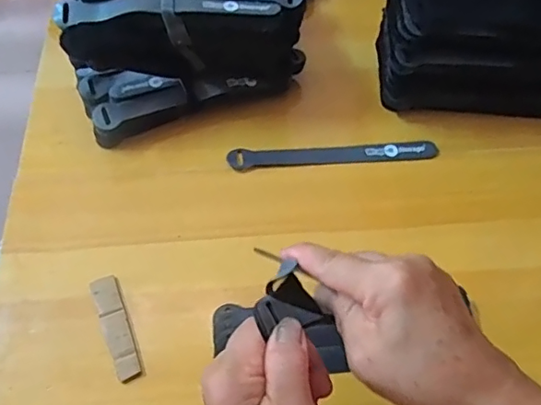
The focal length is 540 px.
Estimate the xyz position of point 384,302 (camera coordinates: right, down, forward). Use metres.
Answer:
(0.057, 0.050, 0.271)

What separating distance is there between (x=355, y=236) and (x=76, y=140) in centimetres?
28.8

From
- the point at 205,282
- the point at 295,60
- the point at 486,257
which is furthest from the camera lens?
the point at 295,60

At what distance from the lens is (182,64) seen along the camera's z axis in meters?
0.499

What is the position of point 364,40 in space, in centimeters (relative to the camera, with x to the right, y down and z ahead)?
(10.6, -18.4, 61.4)

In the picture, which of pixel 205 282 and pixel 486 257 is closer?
pixel 205 282

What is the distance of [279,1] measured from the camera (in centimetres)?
46.6

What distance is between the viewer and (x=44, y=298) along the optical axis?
0.437 meters

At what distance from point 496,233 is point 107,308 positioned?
35.0 cm

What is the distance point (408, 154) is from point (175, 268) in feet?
0.809

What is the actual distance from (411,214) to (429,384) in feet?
0.901

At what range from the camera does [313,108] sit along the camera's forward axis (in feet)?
1.897

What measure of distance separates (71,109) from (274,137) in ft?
0.692

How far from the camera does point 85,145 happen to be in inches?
20.61

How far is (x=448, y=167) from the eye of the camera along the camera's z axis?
516 mm

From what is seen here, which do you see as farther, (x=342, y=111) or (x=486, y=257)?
(x=342, y=111)

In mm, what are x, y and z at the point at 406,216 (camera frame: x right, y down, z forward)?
(129, 14, 516)

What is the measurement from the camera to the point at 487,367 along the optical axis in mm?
267

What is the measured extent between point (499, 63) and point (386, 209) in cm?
16.6

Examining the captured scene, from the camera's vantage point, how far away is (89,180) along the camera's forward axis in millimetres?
508

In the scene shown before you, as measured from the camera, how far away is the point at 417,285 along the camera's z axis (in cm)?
27.4

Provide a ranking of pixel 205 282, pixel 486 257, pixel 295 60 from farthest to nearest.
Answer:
pixel 295 60 → pixel 486 257 → pixel 205 282

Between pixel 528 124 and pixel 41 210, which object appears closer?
pixel 41 210
